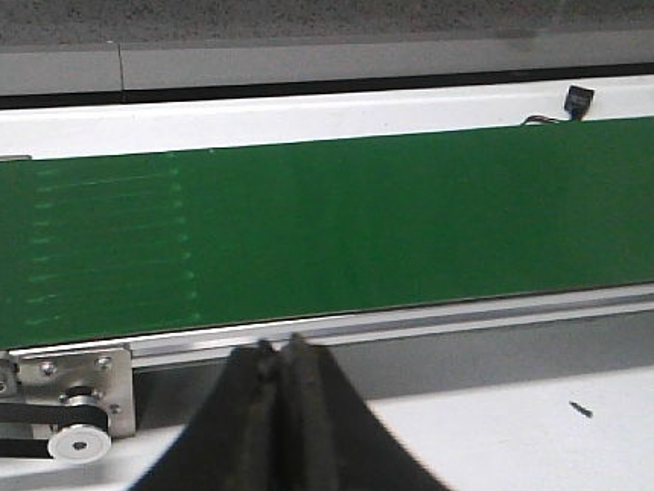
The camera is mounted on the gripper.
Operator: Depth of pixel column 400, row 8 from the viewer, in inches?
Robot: 24.1
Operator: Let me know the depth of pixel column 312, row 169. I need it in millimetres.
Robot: 453
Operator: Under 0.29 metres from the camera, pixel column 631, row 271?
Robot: No.
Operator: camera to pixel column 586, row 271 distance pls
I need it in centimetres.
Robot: 40.4
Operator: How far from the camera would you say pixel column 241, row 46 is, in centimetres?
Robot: 61.2
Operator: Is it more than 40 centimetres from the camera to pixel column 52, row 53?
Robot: Yes.
